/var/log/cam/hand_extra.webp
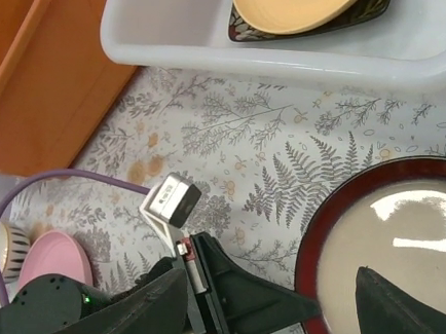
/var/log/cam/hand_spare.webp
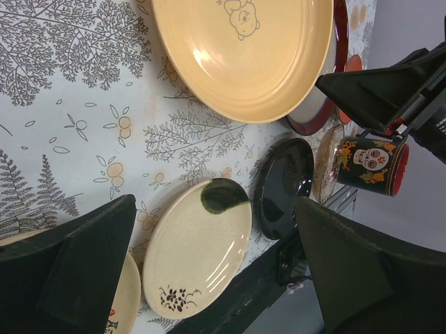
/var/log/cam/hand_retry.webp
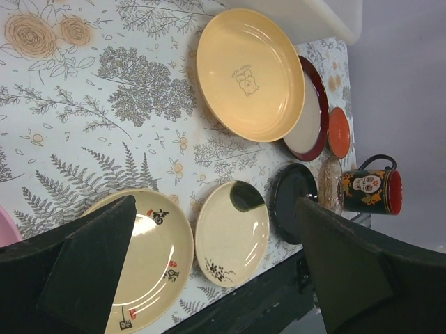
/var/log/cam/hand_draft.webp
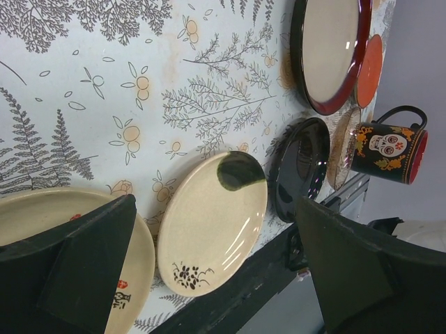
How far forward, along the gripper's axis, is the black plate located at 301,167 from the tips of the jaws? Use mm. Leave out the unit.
172
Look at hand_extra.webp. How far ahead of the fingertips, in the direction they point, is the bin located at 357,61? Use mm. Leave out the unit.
162
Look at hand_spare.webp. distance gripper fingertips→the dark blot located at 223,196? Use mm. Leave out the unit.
146
